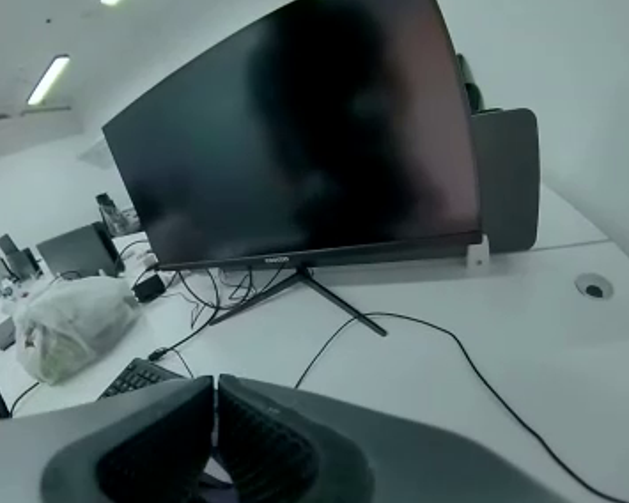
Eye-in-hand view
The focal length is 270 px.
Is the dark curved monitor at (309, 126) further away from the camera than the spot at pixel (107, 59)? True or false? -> false
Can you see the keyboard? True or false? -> true
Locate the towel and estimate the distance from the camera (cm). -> towel not visible
